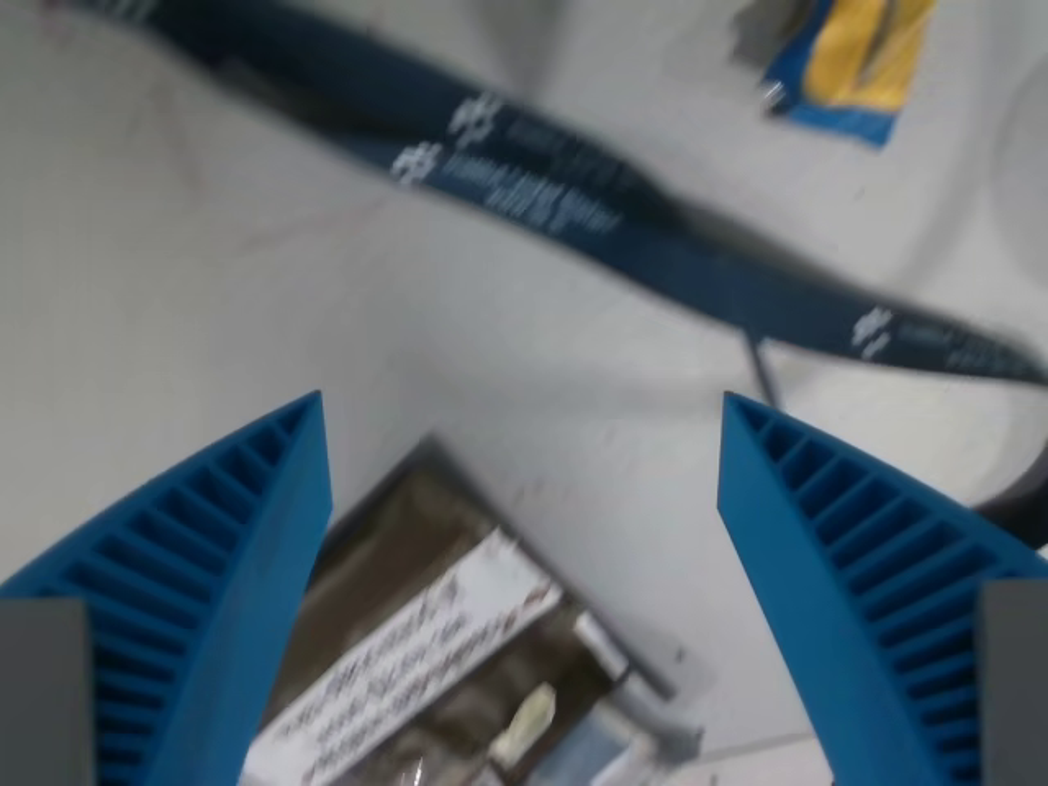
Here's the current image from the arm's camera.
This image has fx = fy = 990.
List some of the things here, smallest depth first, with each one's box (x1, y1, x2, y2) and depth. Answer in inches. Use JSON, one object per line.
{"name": "blue and yellow packet", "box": [765, 0, 935, 147], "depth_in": 10.1}
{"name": "dark blue lanyard", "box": [147, 0, 1048, 385], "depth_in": 11.2}
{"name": "brown package with label", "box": [244, 468, 614, 786], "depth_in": 14.1}

